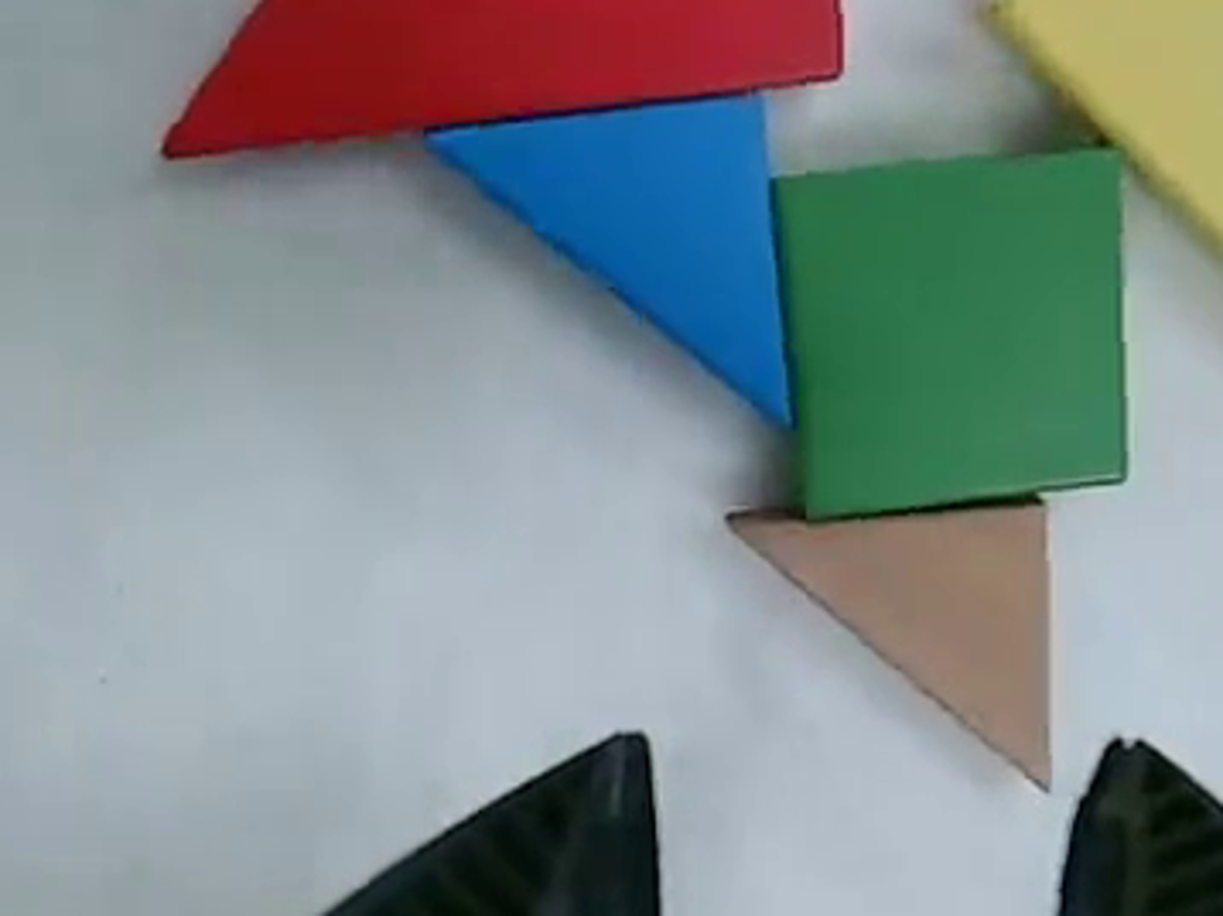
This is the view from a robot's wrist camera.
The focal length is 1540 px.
Q1. With the blue triangle at (654, 193) as the reference, is the small brown triangle at (944, 593) down or up on screen?
A1. down

Q2. From this view, does the green square appear narrower than 8 cm? (Y/N)
A2. Y

Q3. Looking from the green square in the image, is the small brown triangle at (944, 593) up or down?
A3. down

Q4. Imagine someone sliding the blue triangle at (654, 193) over to the small brown triangle at (944, 593). Right or left, in the image?
A4. right

